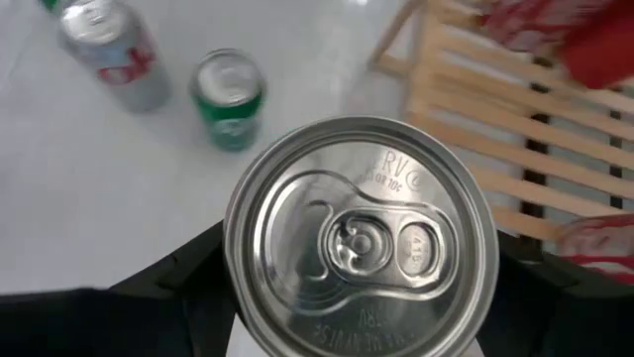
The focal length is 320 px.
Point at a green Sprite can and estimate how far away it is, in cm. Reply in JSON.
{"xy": [228, 80], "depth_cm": 27.6}
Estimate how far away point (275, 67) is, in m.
0.424
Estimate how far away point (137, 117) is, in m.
0.374
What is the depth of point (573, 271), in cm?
6.5
